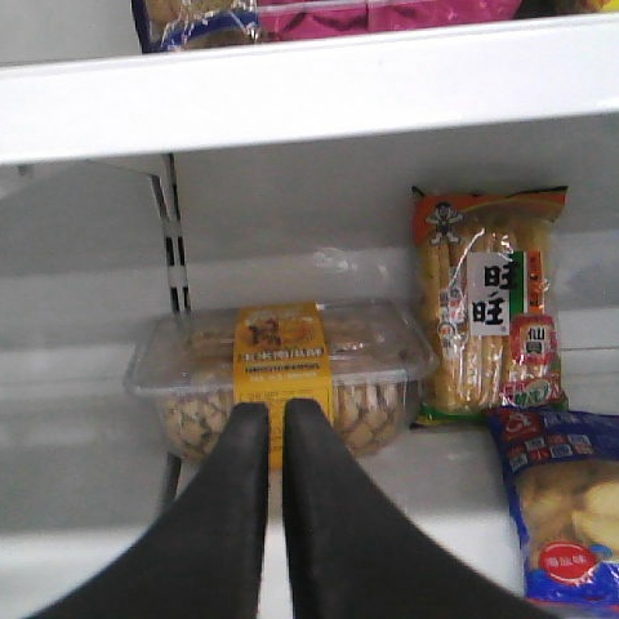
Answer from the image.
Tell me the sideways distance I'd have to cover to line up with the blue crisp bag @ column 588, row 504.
right 196 millimeters
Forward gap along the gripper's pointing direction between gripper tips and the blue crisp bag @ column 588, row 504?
approximately 216 millimeters
